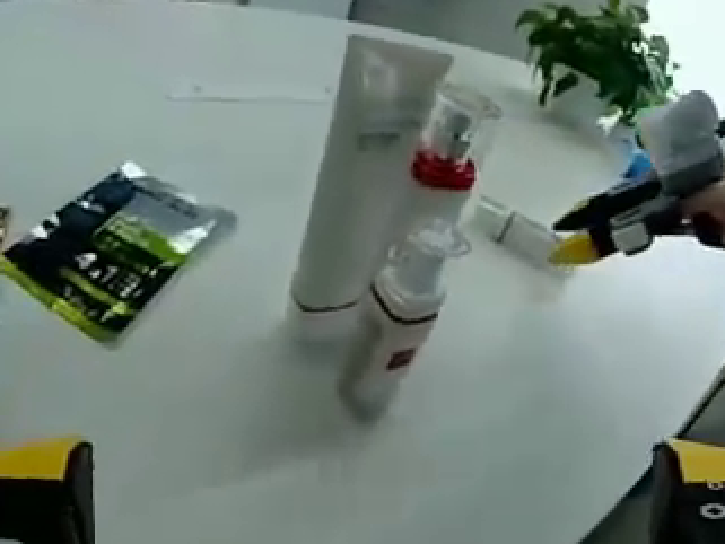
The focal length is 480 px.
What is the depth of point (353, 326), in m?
0.307
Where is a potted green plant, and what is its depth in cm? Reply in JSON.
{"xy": [599, 66], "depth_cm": 91.1}
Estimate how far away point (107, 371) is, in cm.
22.7
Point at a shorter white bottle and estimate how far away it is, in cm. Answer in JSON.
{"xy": [403, 301], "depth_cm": 21.4}
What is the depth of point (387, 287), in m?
0.219
